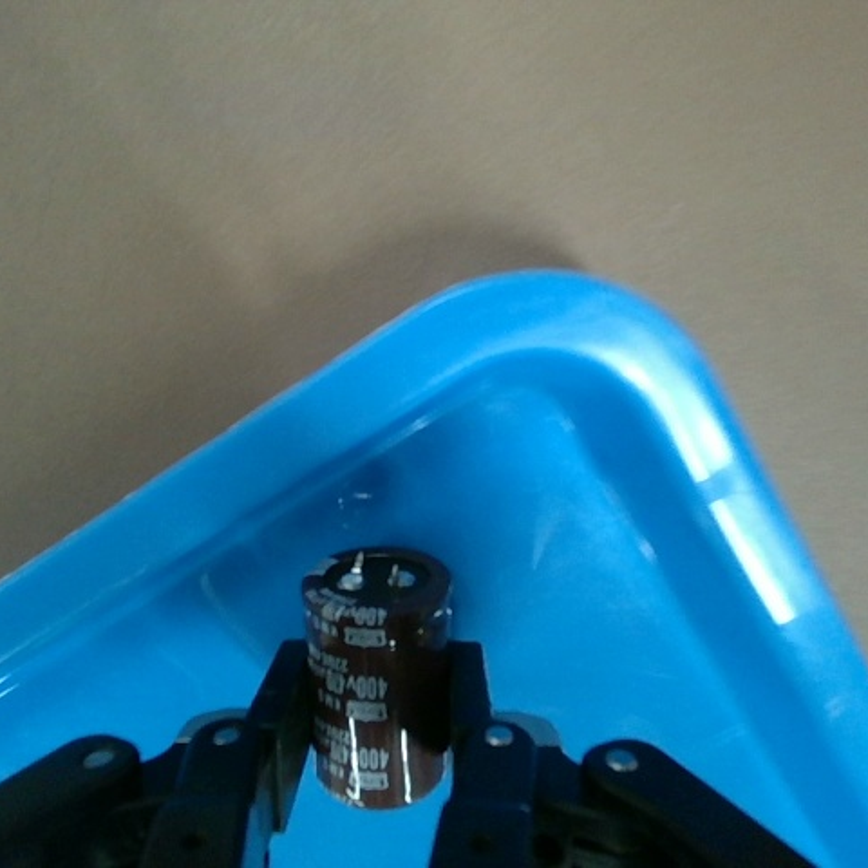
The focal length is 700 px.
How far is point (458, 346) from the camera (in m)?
0.11
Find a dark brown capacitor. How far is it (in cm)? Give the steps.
Position in the image: (375, 601)
Edge pixels: (376, 550), (376, 807)
Apparent span = 807 - 550 = 257 px
Physical span ≈ 5.0 cm
Distance = focal length · physical span / apparent span = 700 · 5.0 / 257 = 13.6 cm
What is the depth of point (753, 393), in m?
0.15
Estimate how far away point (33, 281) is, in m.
0.14
